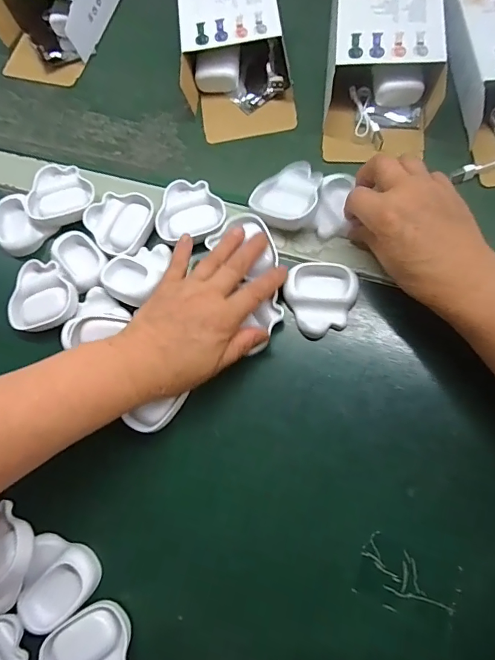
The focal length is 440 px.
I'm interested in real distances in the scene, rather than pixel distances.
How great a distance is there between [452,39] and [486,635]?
46.4cm

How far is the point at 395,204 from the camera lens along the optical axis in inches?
12.44

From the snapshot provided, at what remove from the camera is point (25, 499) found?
13.43 inches

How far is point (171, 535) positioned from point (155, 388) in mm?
119

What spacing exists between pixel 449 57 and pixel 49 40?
16.72 inches

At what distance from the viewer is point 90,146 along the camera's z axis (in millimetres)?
457

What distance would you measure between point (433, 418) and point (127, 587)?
0.27 m

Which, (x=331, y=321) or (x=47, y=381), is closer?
(x=47, y=381)

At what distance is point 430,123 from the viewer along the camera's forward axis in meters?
0.40

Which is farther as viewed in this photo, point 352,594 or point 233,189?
point 233,189

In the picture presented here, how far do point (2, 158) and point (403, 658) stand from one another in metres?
0.56

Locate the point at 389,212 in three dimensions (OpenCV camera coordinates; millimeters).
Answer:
(102, -84, 317)

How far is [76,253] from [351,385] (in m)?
0.28

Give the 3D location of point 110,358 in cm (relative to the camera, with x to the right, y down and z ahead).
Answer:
(-9.8, 2.0, 31.4)

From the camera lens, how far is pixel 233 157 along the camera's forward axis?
43.6cm

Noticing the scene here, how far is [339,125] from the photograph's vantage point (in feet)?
1.41

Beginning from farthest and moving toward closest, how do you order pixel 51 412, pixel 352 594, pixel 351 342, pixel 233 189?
pixel 233 189, pixel 351 342, pixel 352 594, pixel 51 412

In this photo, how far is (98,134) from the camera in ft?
1.52

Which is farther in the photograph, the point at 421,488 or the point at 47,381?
the point at 421,488

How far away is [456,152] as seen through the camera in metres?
0.40

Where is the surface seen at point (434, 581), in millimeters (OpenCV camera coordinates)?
(133, 179, 313)

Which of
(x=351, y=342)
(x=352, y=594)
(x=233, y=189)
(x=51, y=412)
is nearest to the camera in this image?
(x=51, y=412)

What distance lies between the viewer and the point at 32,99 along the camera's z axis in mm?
484
